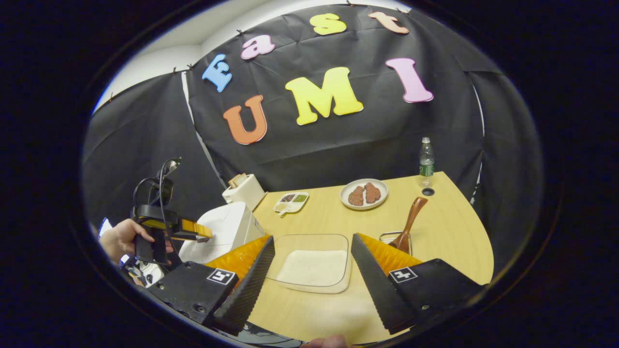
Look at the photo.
### Please determine how far apart the surface at (x=403, y=126) and the surface at (x=287, y=156) are.
roughly 651 mm

### I need the actual distance from the surface at (x=440, y=202) to the surface at (x=368, y=153), not the on-screen one.
roughly 447 mm

### I need the depth offset of the surface at (x=287, y=156) relative to the surface at (x=440, y=202), please.
roughly 481 mm

### Could you estimate how far the surface at (x=279, y=74) is from the camera?
roughly 687 mm

### Has the surface at (x=243, y=142) got more than 2000 mm of space between it and the camera?
no

### Calculate the distance from the surface at (x=243, y=142) to the surface at (x=279, y=74).
roughly 528 mm

